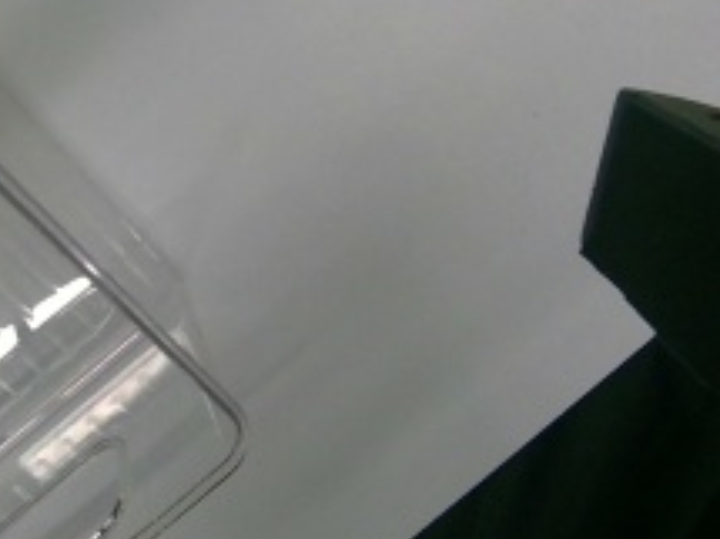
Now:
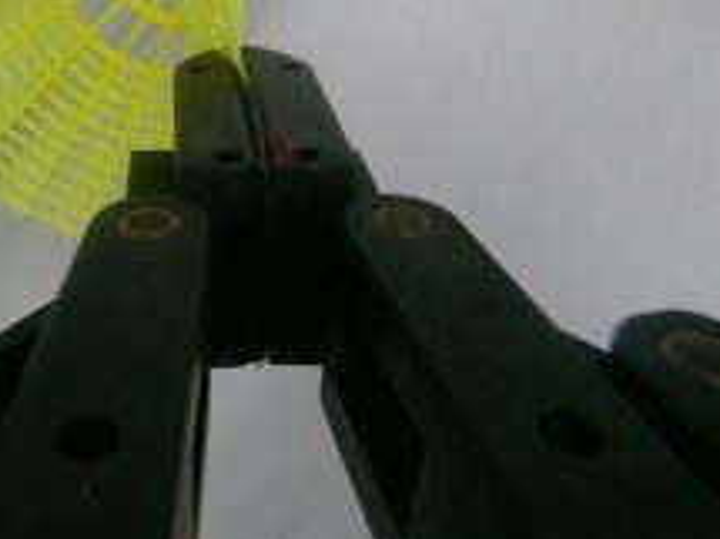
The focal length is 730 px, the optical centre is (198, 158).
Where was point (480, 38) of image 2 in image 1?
out of view
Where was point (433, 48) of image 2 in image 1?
out of view
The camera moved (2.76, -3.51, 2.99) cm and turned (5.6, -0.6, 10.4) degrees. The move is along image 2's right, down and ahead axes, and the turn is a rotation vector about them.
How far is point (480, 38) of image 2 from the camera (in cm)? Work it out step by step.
In image 1: out of view, so can't triangulate
Depth ≈ 19.3 cm
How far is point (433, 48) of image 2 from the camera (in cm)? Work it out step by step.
In image 1: out of view, so can't triangulate
Depth ≈ 19.1 cm
